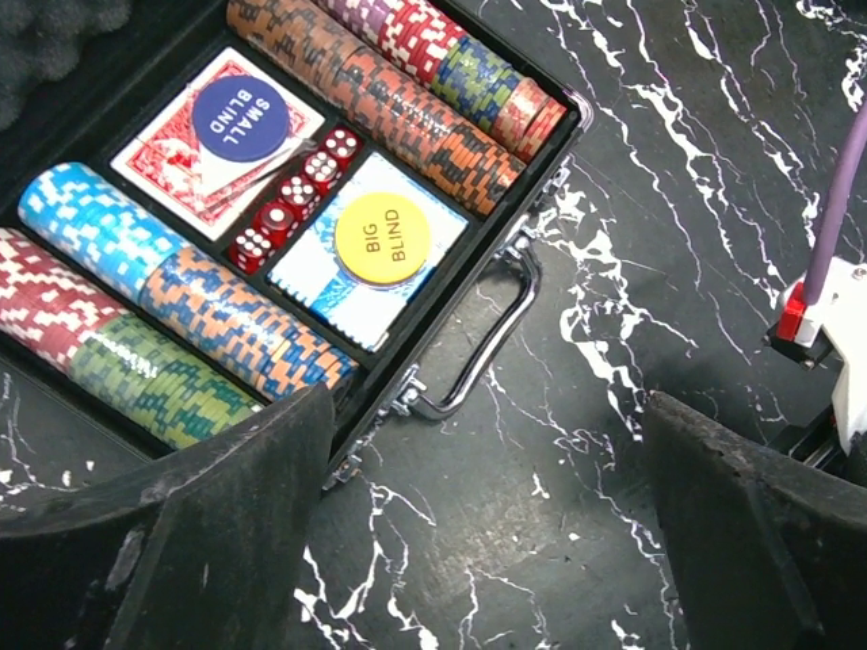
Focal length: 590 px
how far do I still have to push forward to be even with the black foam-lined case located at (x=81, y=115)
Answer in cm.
about 17.8 cm
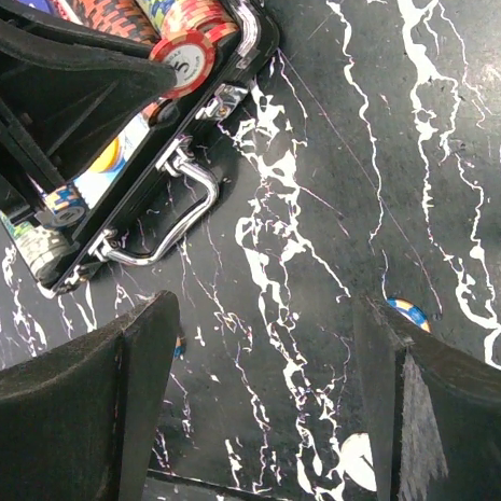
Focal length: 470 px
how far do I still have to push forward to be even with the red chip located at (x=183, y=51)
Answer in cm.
about 14.5 cm
